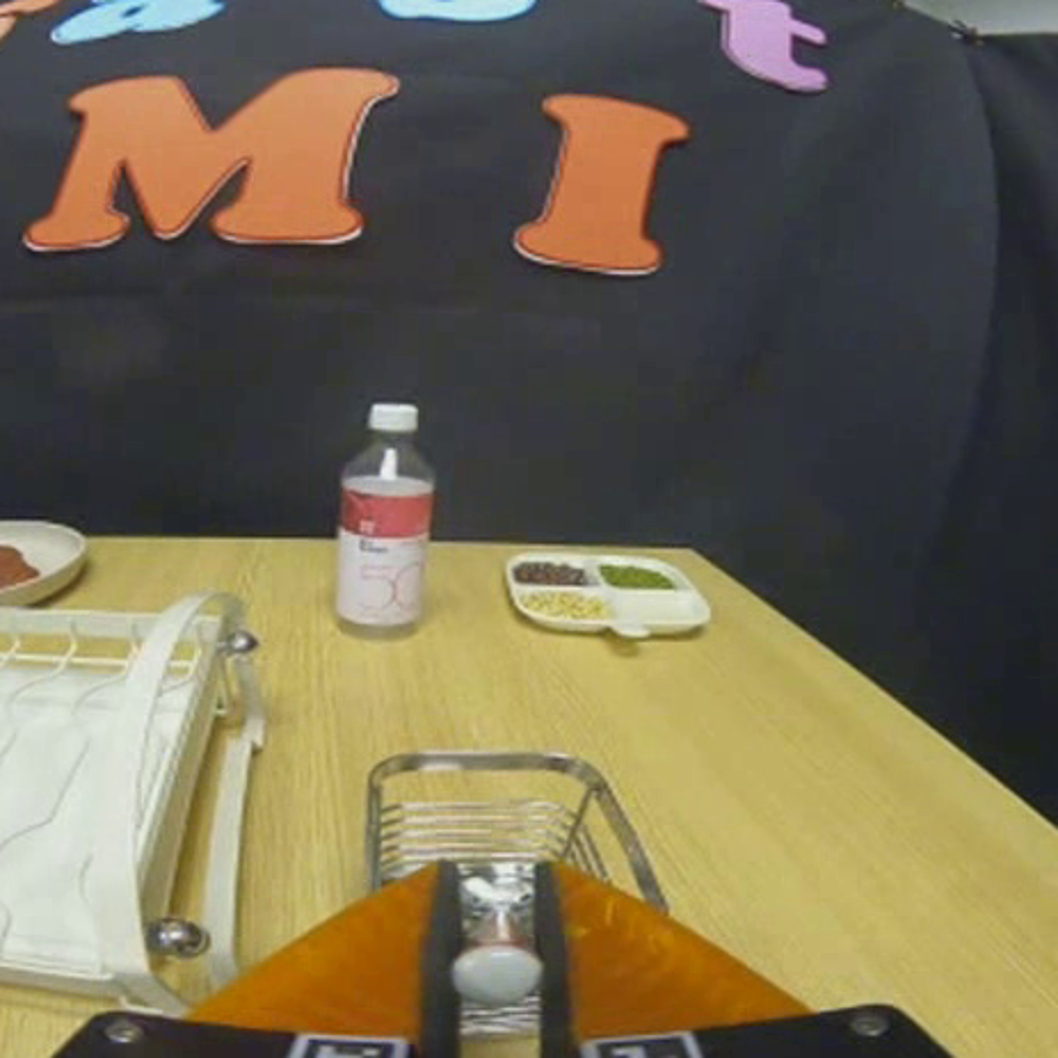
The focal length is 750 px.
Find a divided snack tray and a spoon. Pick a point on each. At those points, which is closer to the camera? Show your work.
Divided snack tray: pixel (606, 592), depth ≈ 56.7 cm
Spoon: pixel (499, 963), depth ≈ 10.5 cm
Depths: 10.5 < 56.7
Answer: spoon
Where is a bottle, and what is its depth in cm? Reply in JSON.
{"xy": [385, 522], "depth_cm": 45.0}
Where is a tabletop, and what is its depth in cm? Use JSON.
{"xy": [821, 794], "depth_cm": 35.2}
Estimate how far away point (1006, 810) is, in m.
0.334
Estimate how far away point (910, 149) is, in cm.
60.3
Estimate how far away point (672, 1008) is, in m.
0.086
